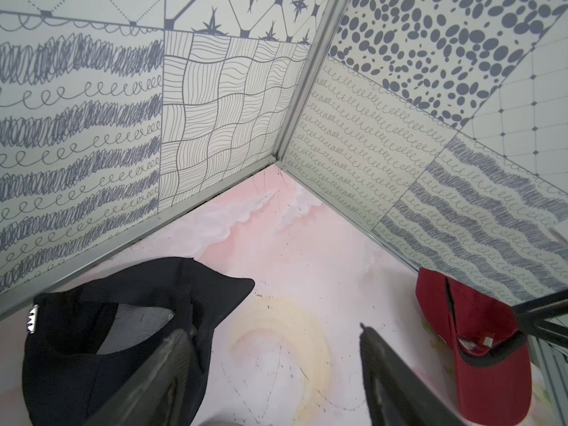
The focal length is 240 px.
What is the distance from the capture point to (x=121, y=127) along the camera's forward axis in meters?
0.272

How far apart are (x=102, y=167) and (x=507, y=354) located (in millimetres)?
670

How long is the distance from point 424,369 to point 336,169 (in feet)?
1.463

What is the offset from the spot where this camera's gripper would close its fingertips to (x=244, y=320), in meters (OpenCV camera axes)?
(-0.054, 0.096, 0.249)

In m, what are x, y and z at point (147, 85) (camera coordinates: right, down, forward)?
(-0.160, -0.140, 0.269)

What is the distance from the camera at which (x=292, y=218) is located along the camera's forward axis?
1.742 ft

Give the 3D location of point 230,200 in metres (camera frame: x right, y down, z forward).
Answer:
(-0.113, -0.026, 0.495)

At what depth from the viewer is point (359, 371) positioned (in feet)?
1.193

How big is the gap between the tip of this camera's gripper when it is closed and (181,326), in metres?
0.242

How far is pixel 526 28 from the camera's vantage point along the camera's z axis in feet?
1.283

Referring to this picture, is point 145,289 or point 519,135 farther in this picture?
point 519,135

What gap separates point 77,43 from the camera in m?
0.196

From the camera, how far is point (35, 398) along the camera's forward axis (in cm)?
21.1

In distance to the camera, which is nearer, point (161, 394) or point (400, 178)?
point (161, 394)

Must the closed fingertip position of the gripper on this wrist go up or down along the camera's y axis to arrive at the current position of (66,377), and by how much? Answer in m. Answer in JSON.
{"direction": "down", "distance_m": 0.098}

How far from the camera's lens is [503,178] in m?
0.487

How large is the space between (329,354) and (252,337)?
0.120 m

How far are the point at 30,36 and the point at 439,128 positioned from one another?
615 millimetres

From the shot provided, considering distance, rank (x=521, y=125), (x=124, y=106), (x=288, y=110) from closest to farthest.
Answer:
(x=124, y=106)
(x=521, y=125)
(x=288, y=110)

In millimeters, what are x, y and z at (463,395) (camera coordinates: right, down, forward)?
(260, 249, 366)

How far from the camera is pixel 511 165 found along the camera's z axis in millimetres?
473

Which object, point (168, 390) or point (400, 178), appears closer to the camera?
point (168, 390)

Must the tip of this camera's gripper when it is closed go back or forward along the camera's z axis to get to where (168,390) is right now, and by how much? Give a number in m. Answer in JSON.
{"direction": "back", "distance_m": 0.017}

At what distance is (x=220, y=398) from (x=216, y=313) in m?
0.089

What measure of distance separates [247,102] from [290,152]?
28.0 cm

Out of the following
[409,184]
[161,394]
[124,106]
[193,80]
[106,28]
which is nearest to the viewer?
[161,394]

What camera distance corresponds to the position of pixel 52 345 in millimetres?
225
